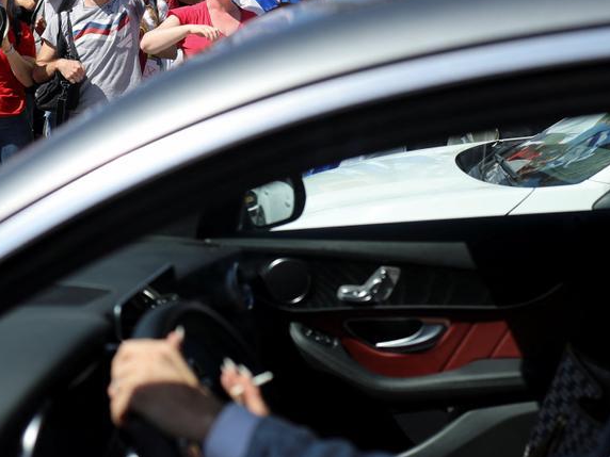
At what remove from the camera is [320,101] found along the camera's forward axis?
3.74ft

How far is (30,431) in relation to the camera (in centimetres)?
146

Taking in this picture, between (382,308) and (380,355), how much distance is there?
12 cm

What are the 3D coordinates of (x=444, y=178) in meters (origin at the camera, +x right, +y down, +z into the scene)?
(0.46, -0.17, 3.75)

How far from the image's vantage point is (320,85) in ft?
3.77

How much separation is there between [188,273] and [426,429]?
586 millimetres

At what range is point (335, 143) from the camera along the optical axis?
116 centimetres

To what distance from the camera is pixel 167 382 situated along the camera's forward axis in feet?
5.07

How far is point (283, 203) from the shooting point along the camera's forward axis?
2.65m

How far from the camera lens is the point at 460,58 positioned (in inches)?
44.7

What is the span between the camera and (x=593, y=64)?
113 centimetres

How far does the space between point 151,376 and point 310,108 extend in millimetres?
569

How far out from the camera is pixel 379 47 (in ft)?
3.80

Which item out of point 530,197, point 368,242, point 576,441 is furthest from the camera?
point 530,197

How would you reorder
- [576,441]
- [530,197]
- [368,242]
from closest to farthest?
[576,441], [368,242], [530,197]

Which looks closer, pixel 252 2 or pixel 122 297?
pixel 122 297

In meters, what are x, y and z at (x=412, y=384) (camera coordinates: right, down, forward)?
(0.23, 0.33, 2.44)

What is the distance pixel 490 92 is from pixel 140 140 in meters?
0.36

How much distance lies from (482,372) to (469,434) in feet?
0.98

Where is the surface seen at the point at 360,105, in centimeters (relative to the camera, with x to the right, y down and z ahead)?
(6, -13, 114)

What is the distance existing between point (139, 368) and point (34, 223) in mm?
455

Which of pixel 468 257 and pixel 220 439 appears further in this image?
pixel 468 257

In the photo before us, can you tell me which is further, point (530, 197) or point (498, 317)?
point (530, 197)
